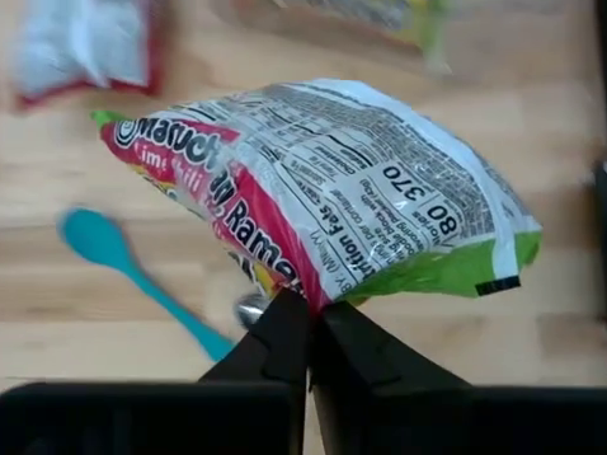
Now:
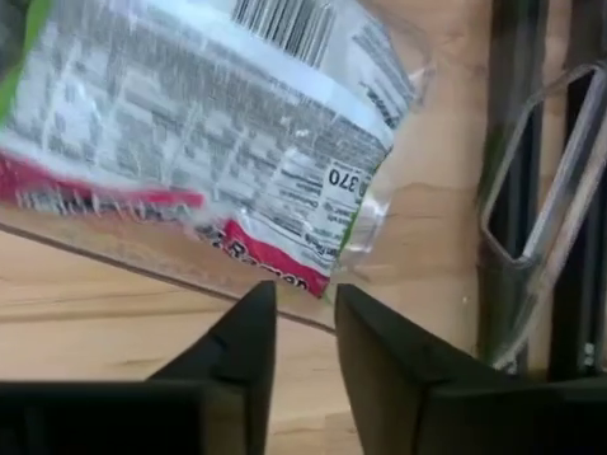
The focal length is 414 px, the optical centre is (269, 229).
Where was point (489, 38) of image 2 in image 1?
out of view
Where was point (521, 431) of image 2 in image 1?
on the gripper
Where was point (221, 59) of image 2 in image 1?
out of view
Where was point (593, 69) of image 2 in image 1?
out of view
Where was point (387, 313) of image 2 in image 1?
on the gripper
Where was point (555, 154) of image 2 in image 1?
out of view
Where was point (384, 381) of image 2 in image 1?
on the gripper
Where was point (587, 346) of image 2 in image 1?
out of view
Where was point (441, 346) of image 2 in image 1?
on the gripper
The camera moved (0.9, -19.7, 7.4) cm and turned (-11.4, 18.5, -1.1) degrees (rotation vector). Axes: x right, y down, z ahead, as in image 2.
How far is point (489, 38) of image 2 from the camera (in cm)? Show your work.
Match in image 1: out of view, so can't triangulate
Depth ≈ 23.8 cm
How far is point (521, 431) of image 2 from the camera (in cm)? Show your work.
Match in image 1: it moves with the camera, so can't triangulate
Depth ≈ 3.9 cm
